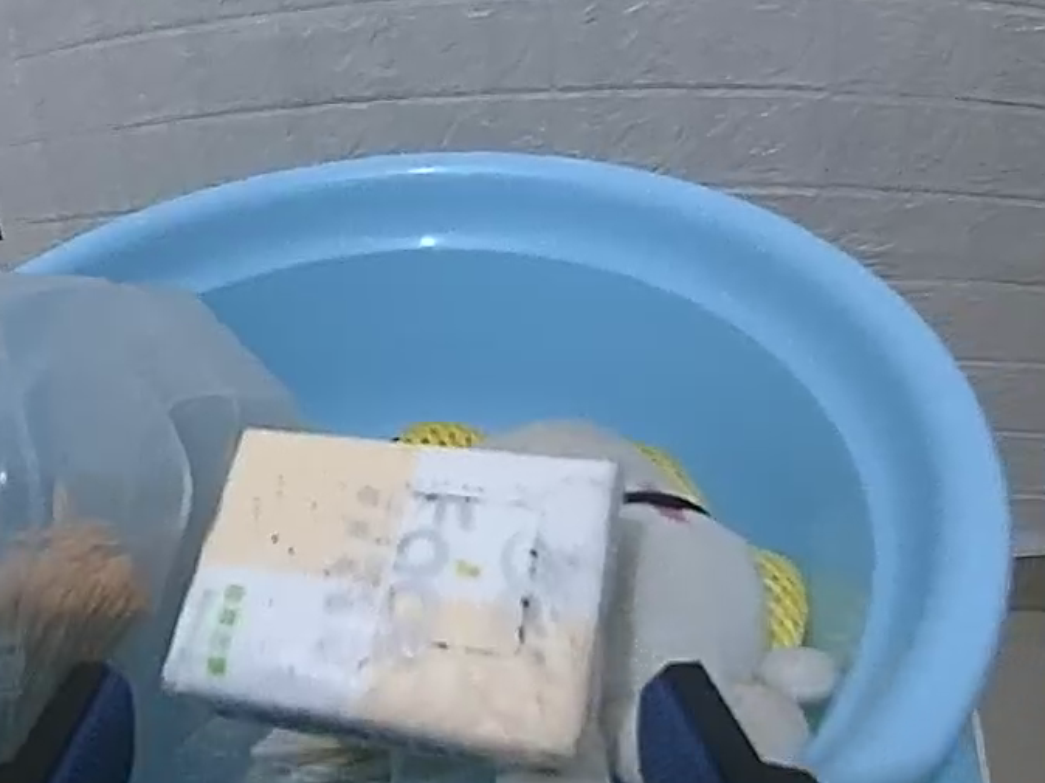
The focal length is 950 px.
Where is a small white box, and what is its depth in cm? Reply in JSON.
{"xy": [410, 594], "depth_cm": 13.3}
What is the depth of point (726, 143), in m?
0.62
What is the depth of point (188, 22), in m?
0.65
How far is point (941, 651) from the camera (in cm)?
11.7
